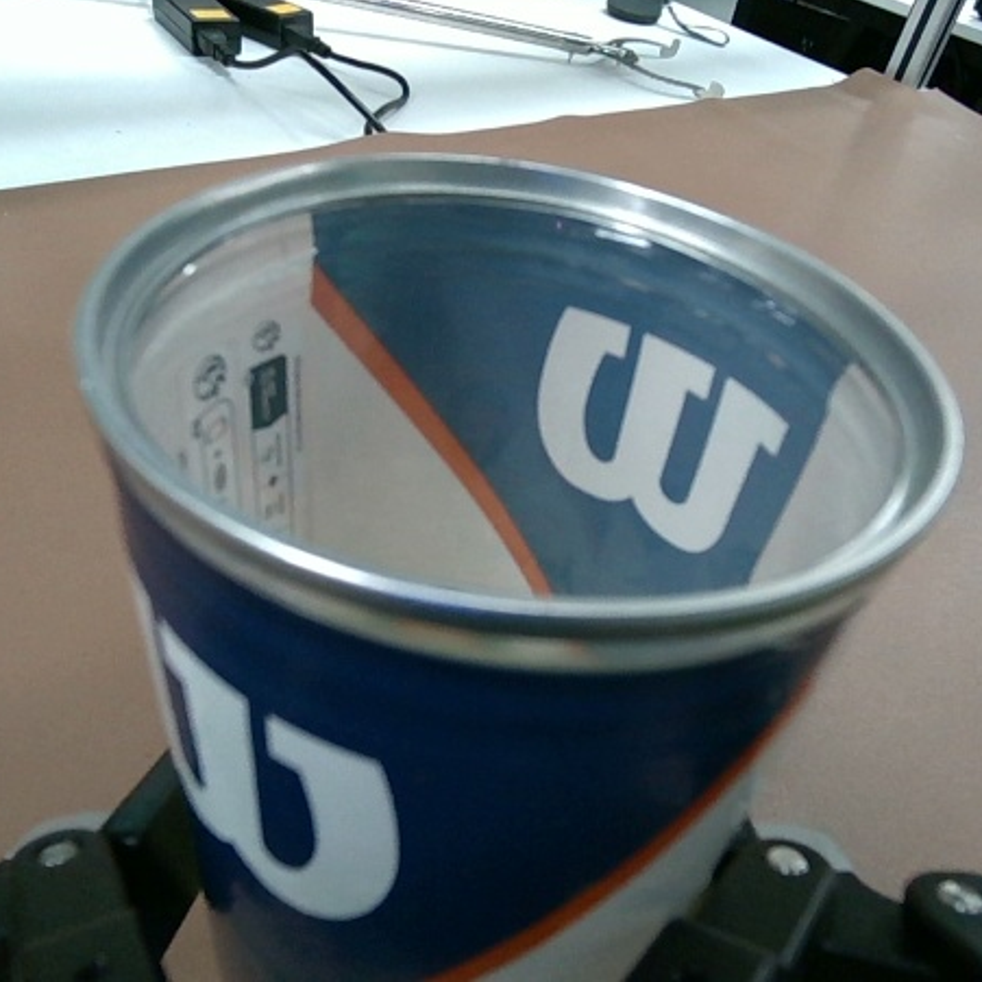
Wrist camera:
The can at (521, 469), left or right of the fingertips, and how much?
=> right by 1.4 centimeters
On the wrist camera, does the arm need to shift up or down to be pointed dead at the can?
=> up
